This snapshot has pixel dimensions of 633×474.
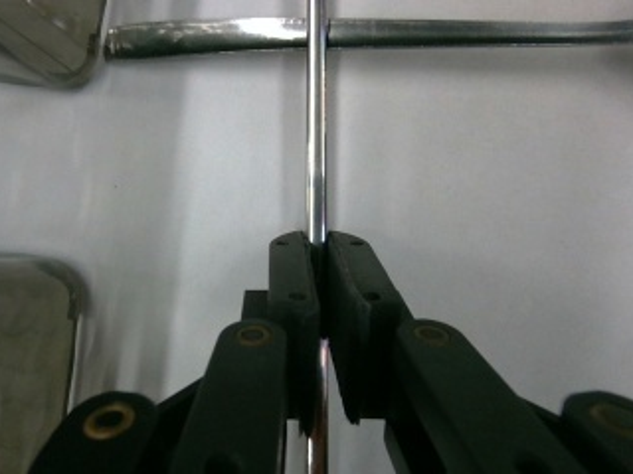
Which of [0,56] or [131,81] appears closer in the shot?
[0,56]

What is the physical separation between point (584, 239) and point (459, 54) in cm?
5.7

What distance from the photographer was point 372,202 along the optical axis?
113 millimetres

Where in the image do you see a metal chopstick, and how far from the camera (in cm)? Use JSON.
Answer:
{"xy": [317, 127], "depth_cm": 11.1}

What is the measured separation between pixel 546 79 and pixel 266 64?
7.1 centimetres

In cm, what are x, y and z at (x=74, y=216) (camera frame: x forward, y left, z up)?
(11.1, 6.6, 0.6)

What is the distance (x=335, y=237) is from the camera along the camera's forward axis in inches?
3.80

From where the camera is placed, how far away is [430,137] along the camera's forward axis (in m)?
0.113

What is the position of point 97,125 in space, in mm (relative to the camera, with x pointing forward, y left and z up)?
(111, 59, 30)

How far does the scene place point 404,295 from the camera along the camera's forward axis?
0.370 ft

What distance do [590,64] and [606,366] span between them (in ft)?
0.250

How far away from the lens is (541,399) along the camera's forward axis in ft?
0.372

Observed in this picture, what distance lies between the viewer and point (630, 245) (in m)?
0.114

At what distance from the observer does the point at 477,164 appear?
113 millimetres

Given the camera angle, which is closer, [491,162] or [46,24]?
[46,24]

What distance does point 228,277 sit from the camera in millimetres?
112

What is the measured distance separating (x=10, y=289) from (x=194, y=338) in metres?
0.045
